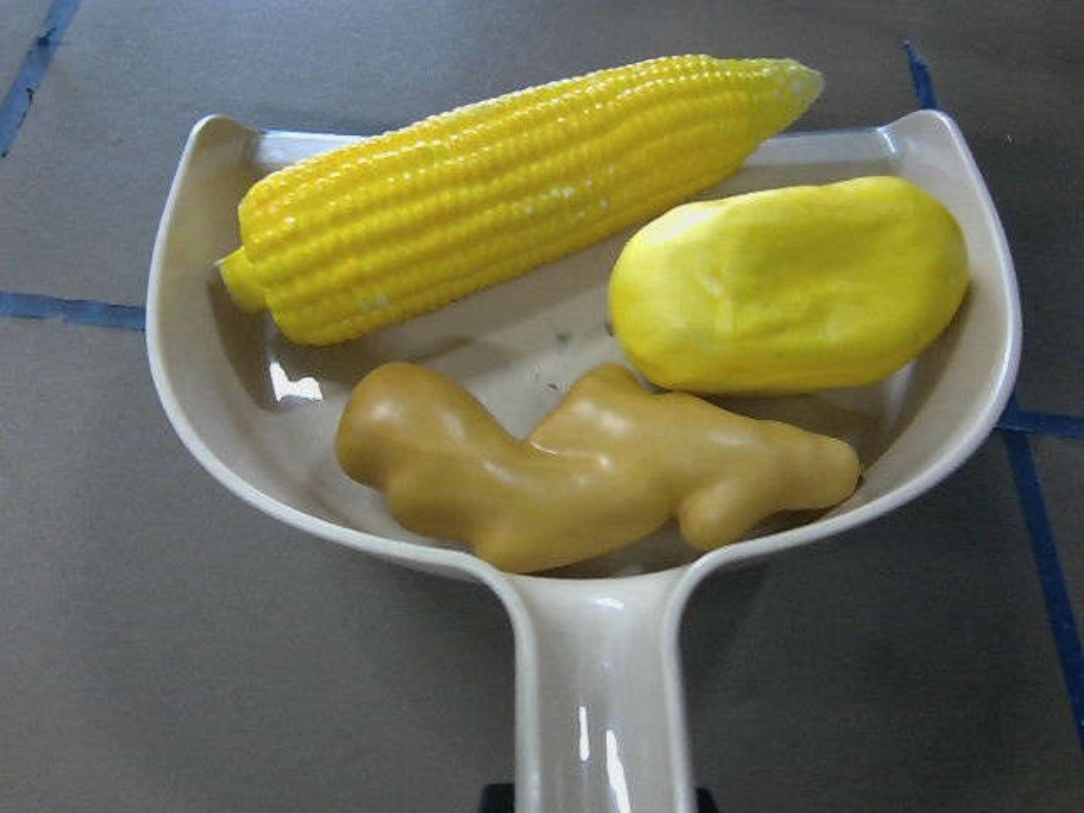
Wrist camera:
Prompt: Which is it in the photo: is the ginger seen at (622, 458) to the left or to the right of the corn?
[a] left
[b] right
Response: b

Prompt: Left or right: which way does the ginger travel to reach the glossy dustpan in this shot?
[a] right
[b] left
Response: b

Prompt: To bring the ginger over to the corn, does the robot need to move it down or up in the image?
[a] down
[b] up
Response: b

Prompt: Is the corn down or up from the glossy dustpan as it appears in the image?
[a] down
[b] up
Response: b

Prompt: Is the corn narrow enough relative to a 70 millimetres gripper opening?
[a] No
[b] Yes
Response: b

